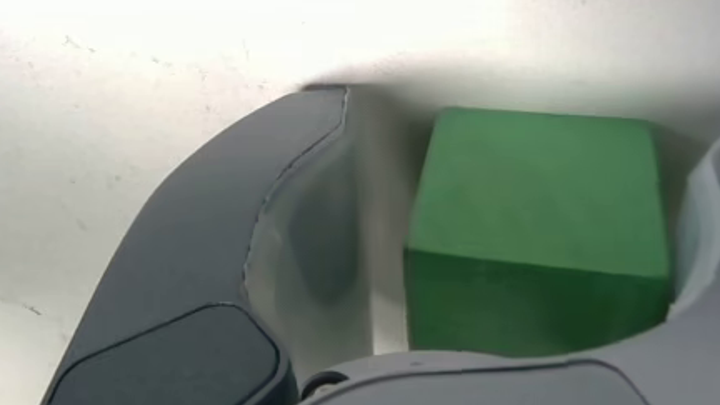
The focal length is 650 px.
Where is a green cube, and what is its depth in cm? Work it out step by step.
Location: (537, 204)
Edge pixels: (408, 227), (670, 243)
Size in pixels = √((670 − 408)² + (243 − 227)²) = 262 px
Actual size ≈ 3.9 cm
Distance from the camera = focal length × actual size / size in pixels = 650 × 3.9 / 262 = 9.7 cm
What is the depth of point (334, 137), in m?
0.105
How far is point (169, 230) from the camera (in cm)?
8.8
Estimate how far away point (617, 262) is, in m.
0.095
